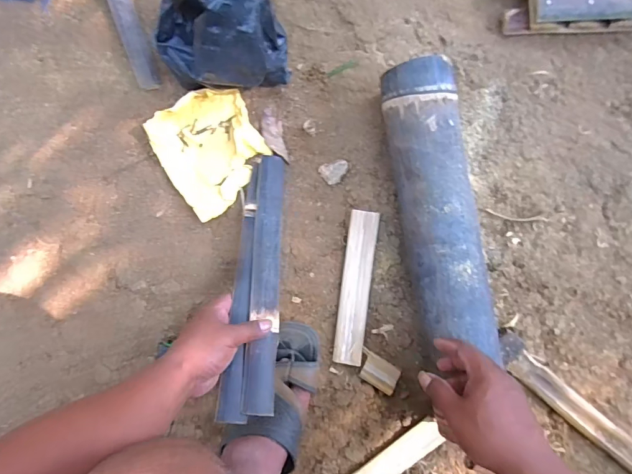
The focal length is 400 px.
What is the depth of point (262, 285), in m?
0.52
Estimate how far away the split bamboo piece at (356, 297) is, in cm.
56.2
